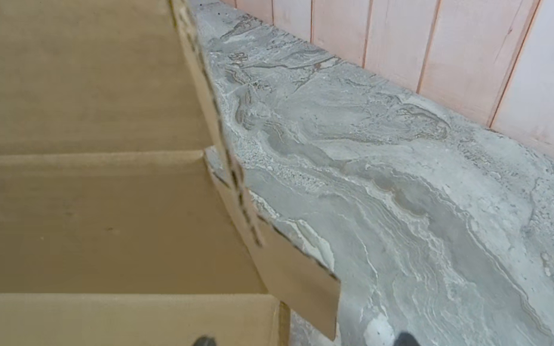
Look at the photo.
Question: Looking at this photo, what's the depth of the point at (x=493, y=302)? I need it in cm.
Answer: ~27.5 cm

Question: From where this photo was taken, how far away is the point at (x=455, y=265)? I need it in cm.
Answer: ~29.2 cm

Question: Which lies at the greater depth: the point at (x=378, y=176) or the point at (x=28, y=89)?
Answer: The point at (x=378, y=176)

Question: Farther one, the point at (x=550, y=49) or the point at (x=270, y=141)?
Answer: The point at (x=270, y=141)

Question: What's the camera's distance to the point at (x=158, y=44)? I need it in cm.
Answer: ~8.9 cm

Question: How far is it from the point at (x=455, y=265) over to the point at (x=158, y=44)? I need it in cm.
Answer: ~27.1 cm

